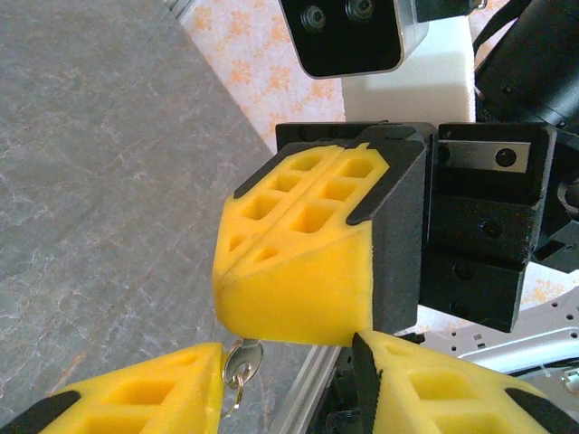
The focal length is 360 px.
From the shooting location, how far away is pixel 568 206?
18.2cm

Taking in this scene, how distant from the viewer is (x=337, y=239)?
8.1 cm

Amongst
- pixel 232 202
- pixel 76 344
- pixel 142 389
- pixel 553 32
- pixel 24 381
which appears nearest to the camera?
pixel 142 389

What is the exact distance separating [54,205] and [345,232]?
352mm

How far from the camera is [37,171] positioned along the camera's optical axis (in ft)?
1.136

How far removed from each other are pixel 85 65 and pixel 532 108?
0.514 metres

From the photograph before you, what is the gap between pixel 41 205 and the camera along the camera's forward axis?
1.089ft

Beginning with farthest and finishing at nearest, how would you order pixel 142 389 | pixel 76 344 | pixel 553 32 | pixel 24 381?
1. pixel 76 344
2. pixel 24 381
3. pixel 553 32
4. pixel 142 389

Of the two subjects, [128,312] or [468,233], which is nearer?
[468,233]

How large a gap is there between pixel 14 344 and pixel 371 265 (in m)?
0.298

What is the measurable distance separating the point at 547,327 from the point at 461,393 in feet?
1.311

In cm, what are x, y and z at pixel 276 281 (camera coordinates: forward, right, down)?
(8.2, -0.2, 1.5)

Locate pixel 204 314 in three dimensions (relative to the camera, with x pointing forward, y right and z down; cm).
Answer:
(41.0, -9.3, 11.1)

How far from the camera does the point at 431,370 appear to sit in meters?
0.069

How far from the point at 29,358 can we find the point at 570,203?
0.369 metres

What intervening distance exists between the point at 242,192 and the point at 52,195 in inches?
12.48

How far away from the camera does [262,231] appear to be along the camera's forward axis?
9.3 centimetres

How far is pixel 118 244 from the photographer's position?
14.64 inches

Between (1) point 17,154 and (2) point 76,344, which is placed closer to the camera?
(2) point 76,344

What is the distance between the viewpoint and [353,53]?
0.120m

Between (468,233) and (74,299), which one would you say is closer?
(468,233)

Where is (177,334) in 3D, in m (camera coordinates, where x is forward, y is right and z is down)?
(0.370, -0.112, 0.122)

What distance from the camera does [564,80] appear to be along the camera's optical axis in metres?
0.148
